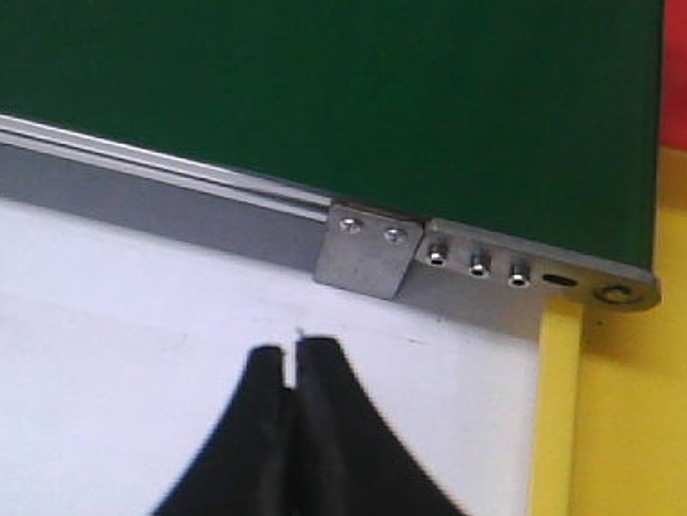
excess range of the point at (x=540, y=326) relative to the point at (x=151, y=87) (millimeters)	57
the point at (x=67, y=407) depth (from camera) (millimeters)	334
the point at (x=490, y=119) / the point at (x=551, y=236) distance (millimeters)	49
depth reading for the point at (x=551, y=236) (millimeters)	306
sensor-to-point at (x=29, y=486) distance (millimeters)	322
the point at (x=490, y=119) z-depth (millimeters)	323
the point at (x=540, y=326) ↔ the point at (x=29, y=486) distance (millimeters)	204
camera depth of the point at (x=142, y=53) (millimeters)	316
